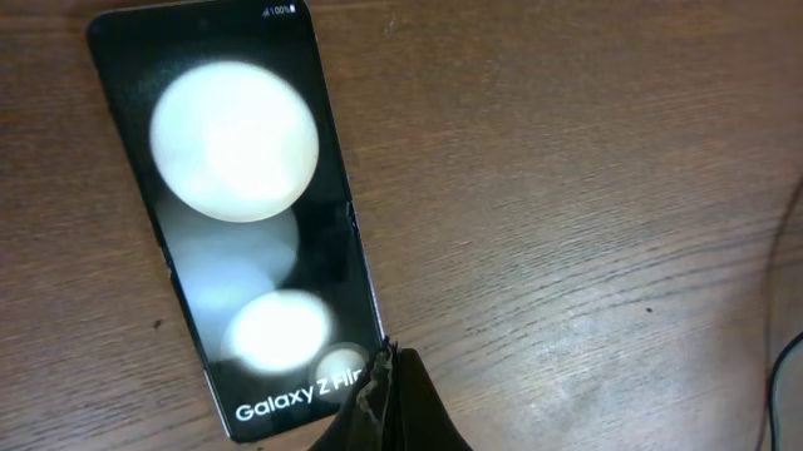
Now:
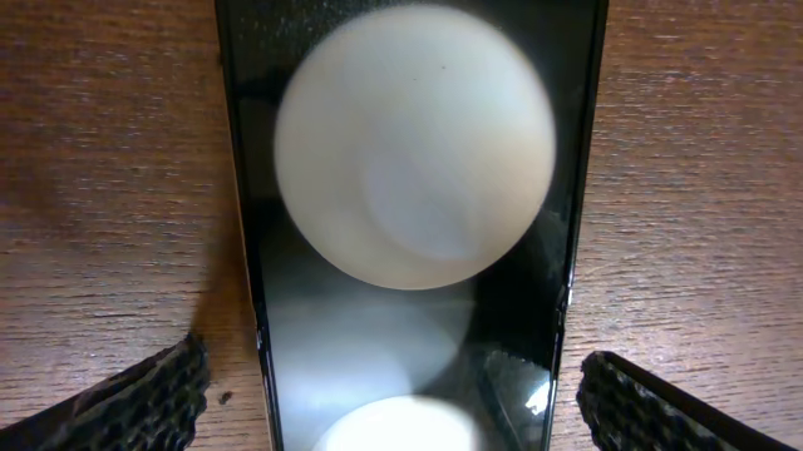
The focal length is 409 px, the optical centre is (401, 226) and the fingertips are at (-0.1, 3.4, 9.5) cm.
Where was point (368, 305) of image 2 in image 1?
[233, 235]
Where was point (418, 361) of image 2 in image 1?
[273, 266]
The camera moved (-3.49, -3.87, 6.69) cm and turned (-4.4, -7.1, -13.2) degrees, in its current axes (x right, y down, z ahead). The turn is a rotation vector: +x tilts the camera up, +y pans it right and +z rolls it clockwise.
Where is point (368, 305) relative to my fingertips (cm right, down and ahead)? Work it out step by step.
Match in image 1: (233, 235)
Lens distortion: small
With the camera's turn undone = (233, 235) rotated by (4.4, 7.1, 13.2) degrees = (294, 173)
Disparity in y = 173 - 305 = -132 px
Pixels from centre = 173 - 226 = -53 px
Depth = (focal length * move down - pixels from centre * move ahead) / disparity = (409 * (-3.87) - (-53) * 6.69) / (-132) = (-1582.83 - (-354.57)) / (-132) = -1228.26 / (-132) = 9.3 cm
Right of the camera = (x - centre x) * depth / focal length = (368 - 401) * 9.3 / 409 = -0.8 cm
Down from the camera = (y - centre y) * depth / focal length = (305 - 226) * 9.3 / 409 = 1.8 cm
From the fingertips = (right, down, depth) - fingertips = (-0.8, 1.8, 9.3) - (-0.1, 3.4, 9.5) = (-0.7, -1.6, -0.2) cm
Would closing now pinch that exact spot? maybe
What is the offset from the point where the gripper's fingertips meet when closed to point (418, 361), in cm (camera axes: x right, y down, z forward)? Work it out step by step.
Match in image 1: (273, 266)
Lens distortion: small
With the camera's turn undone = (273, 266) rotated by (4.4, 7.1, 13.2) degrees = (325, 210)
Disparity in y = 210 - 361 = -151 px
Pixels from centre = 210 - 226 = -16 px
Depth = (focal length * move down - pixels from centre * move ahead) / disparity = (409 * (-3.87) - (-16) * 6.69) / (-151) = (-1582.83 - (-107.04)) / (-151) = -1475.79 / (-151) = 9.8 cm
Right of the camera = (x - centre x) * depth / focal length = (418 - 401) * 9.8 / 409 = 0.4 cm
Down from the camera = (y - centre y) * depth / focal length = (361 - 226) * 9.8 / 409 = 3.2 cm
From the fingertips = (right, down, depth) - fingertips = (0.4, 3.2, 9.8) - (-0.1, 3.4, 9.5) = (0.5, -0.2, 0.3) cm
Would closing now pinch that exact spot? yes
